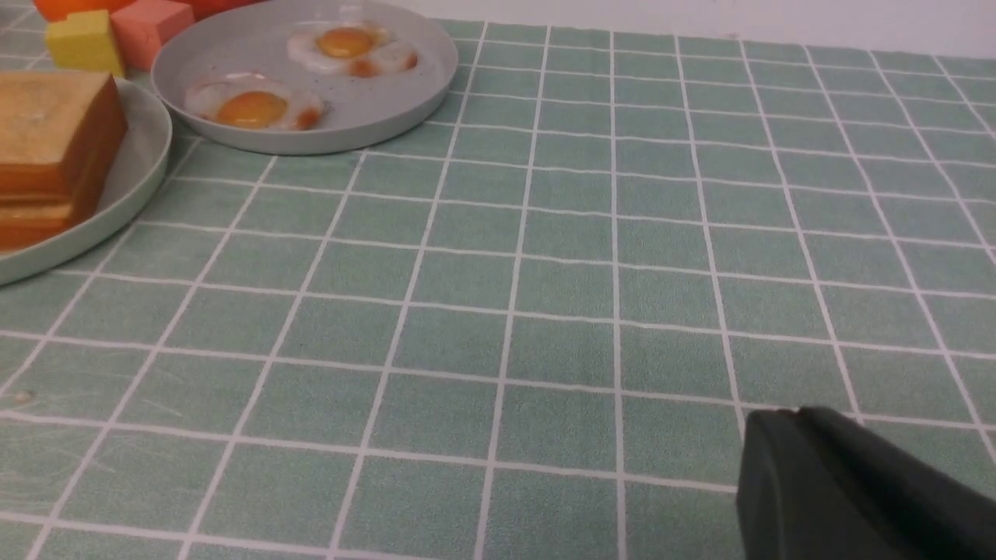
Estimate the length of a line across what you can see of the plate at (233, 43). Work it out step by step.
Actual span ≈ 18.1 cm
Edges: (151, 77), (453, 77)
Apparent span = 453 - 151 = 302 px
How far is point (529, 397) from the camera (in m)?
0.284
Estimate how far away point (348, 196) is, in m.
0.377
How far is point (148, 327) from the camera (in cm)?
30.4
